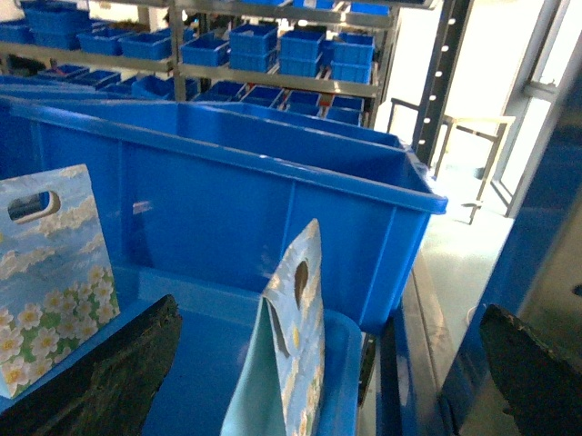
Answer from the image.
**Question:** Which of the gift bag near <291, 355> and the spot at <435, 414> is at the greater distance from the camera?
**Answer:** The spot at <435, 414> is the more distant one.

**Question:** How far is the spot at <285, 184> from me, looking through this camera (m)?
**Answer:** Depth: 0.360 metres.

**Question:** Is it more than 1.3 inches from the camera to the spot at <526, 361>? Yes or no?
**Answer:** Yes

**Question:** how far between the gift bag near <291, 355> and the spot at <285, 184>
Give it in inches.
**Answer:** Estimated: 7.7 inches.

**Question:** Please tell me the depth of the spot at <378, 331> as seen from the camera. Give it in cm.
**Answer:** Maybe 40.6 centimetres.

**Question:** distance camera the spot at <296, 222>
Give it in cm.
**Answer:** The spot at <296, 222> sits about 37.3 centimetres away.

